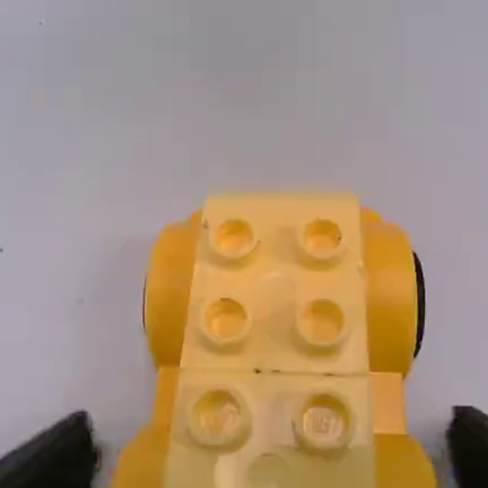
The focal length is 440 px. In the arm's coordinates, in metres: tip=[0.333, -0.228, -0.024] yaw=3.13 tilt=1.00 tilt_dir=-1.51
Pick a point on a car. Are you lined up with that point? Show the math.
Car: pixel (273, 338)
Spot straight below the gripper: (274, 433)
Offset right in the picture ≈ 0.003 m
Offset up in the picture ≈ 0.009 m
Picture right, in the arm's axes = (cos(yaw), sin(yaw)) = (cos(3.13), sin(3.13)) = (-1.000, 0.012)
Picture up, in the arm's axes = (-sin(yaw), cos(yaw)) = (-0.012, -1.000)
Move = offset right × picture right + offset up × picture up = 0.003 × (-1.000, 0.012) + 0.009 × (-0.012, -1.000) = (-0.003, -0.009) m
New position = tip + move = (0.333, -0.228) + (-0.003, -0.009) = (0.330, -0.237) m
Length of the move = √((-0.003)² + (-0.009)²) = 0.009 m
Lined up (within 0.02 m)? 0.009 < 0.02, so yes
